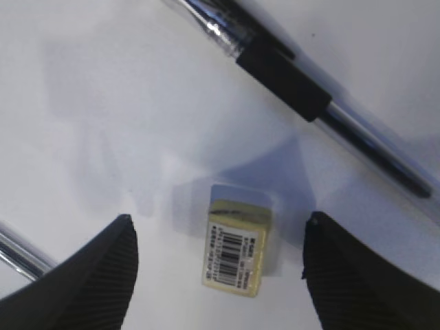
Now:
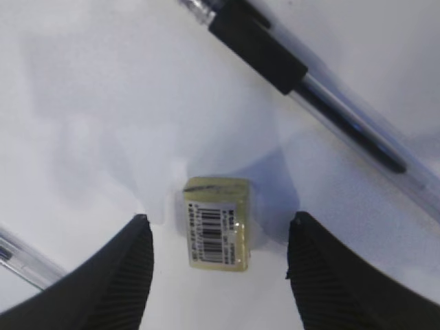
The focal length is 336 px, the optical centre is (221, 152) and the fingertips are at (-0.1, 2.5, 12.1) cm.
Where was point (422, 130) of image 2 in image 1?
out of view
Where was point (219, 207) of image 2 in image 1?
[242, 233]
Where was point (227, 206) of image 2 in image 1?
[250, 234]
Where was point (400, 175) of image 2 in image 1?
[424, 200]
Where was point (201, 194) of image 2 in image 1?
[226, 218]
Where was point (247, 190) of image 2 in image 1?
[269, 221]
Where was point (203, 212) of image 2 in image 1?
[226, 235]
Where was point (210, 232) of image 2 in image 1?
[229, 255]
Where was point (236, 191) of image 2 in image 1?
[260, 221]
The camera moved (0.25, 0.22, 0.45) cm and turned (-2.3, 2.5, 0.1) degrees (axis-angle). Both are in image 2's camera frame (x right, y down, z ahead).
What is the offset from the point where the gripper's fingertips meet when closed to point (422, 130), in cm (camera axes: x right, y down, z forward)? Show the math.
Same point in image 1: out of view, so can't triangulate
Estimated depth ≈ 10.5 cm
Right of the camera = (x - centre x) * depth / focal length = (422 - 221) * 10.5 / 336 = 6.3 cm
Down from the camera = (y - centre y) * depth / focal length = (130 - 152) * 10.5 / 336 = -0.7 cm
From the fingertips = (right, down, depth) - fingertips = (6.3, -0.7, 10.5) - (-0.1, 2.5, 12.1) = (6.4, -3.2, -1.6) cm
If I closed now, would that point be between the fingertips? no
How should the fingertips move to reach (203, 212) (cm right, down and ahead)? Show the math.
Same point in image 1: (226, 235)
Lens distortion: small
Without the rotation = (226, 235) rotated by (2.3, -2.5, -0.1) degrees = (211, 221)
Parallax in y = 221 - 212 = 9 px, too small to triangulate
Estimated depth ≈ 11.9 cm
Right of the camera = (x - centre x) * depth / focal length = (203 - 221) * 11.9 / 336 = -0.6 cm
Down from the camera = (y - centre y) * depth / focal length = (212 - 152) * 11.9 / 336 = 2.1 cm
From the fingertips = (right, down, depth) - fingertips = (-0.6, 2.1, 11.9) - (-0.1, 2.5, 12.1) = (-0.5, -0.4, -0.2) cm
If I closed now, would that point be between the fingertips? yes
